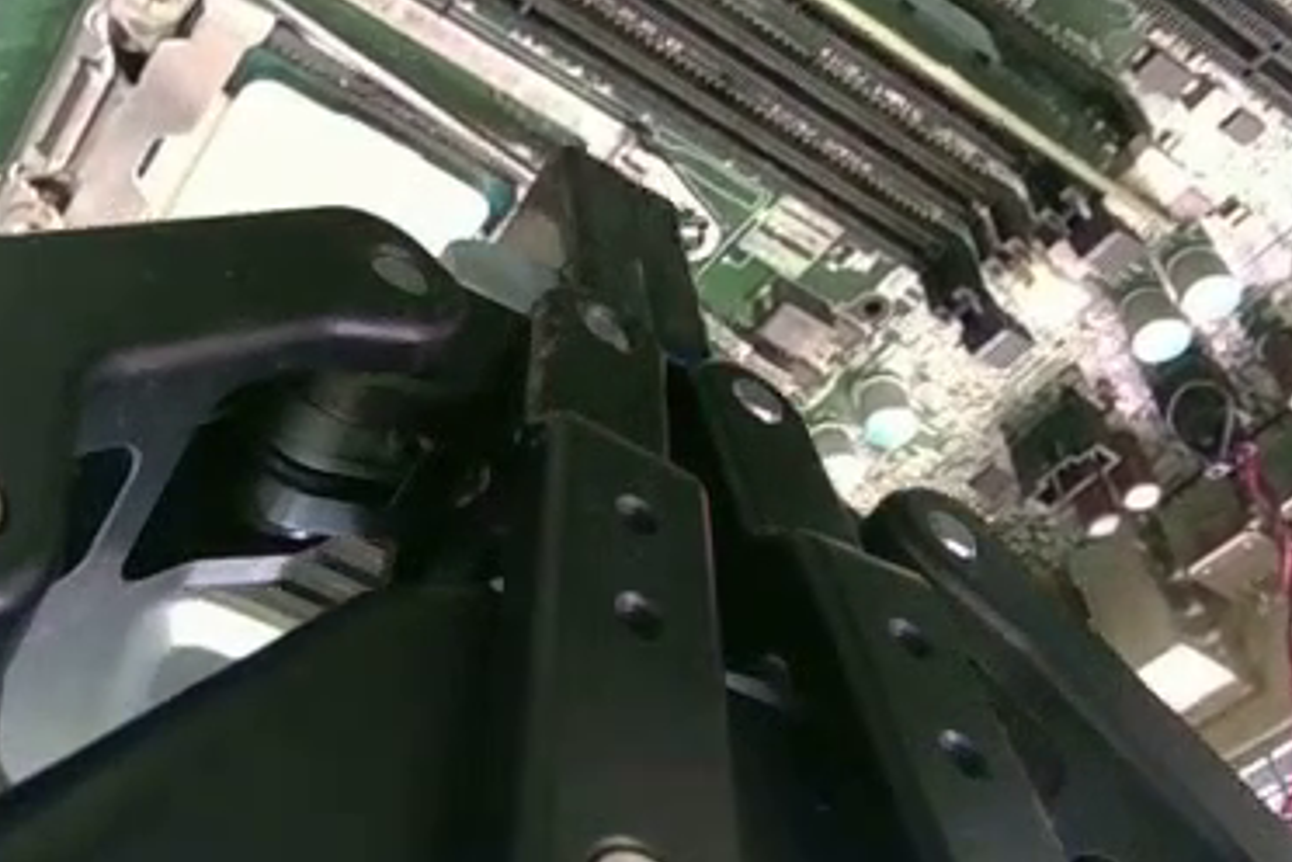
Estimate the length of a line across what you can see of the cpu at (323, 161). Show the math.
True size ≈ 4.1 cm
Edges: (174, 142), (467, 181)
Size in pixels = √((467 - 174)² + (181 - 142)²) = 296 px
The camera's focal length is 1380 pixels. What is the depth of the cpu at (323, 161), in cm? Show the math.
Depth = focal length · true size / size in pixels = 1380 · 4.1 / 296 = 19.1 cm
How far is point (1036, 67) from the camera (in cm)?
17.9
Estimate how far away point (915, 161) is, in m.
0.19
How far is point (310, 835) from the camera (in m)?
0.07
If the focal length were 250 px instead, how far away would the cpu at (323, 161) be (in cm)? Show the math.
Depth = focal length · true size / size in pixels = 250 · 4.1 / 296 = 3.5 cm
